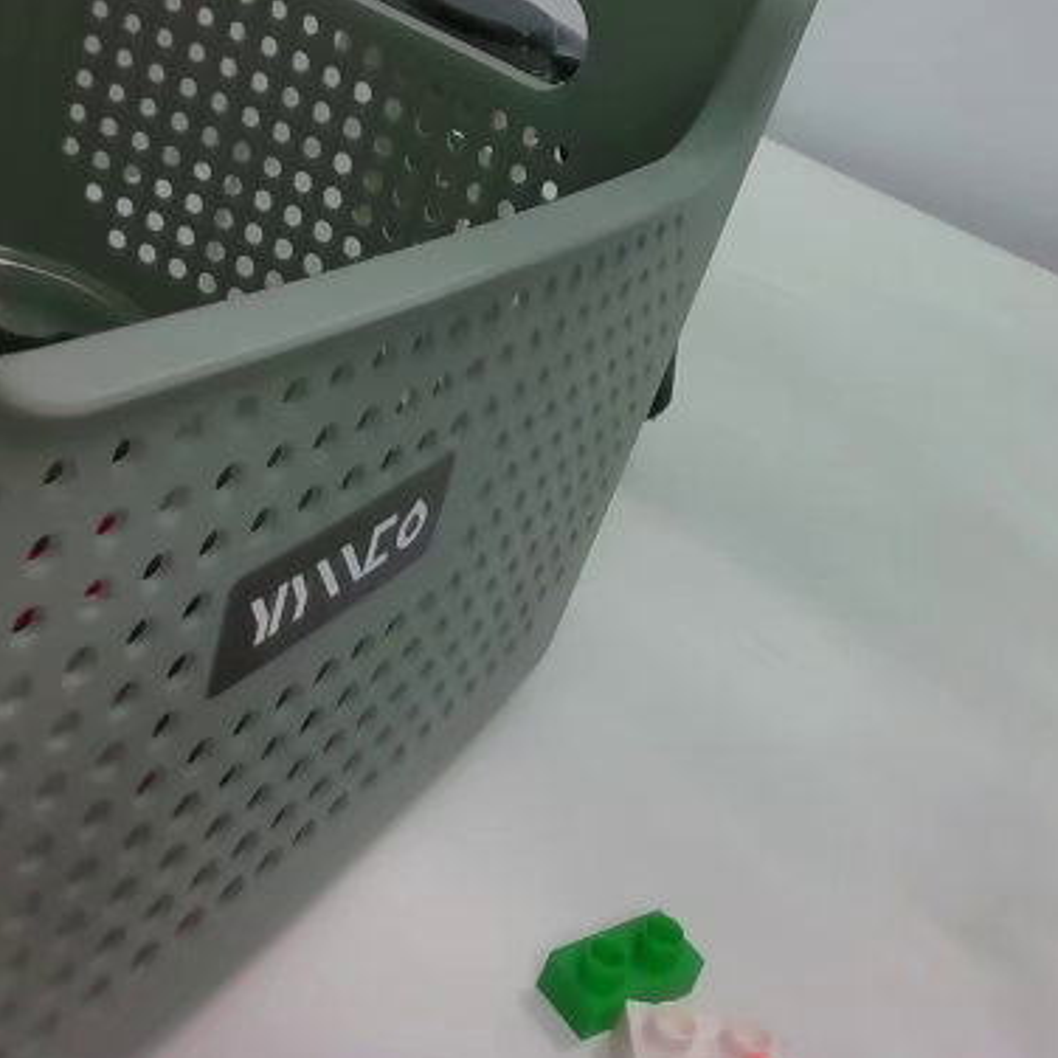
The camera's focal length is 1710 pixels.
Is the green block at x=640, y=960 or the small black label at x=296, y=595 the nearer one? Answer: the small black label
